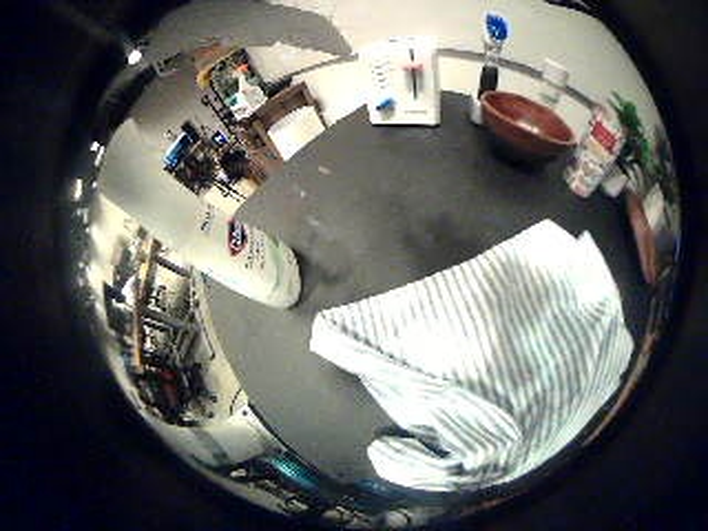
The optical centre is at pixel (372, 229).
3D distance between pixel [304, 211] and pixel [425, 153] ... 248 millimeters
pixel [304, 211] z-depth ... 282 millimeters
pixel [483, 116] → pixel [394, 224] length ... 245 millimeters
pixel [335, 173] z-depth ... 315 millimeters
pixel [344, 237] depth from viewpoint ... 238 millimeters
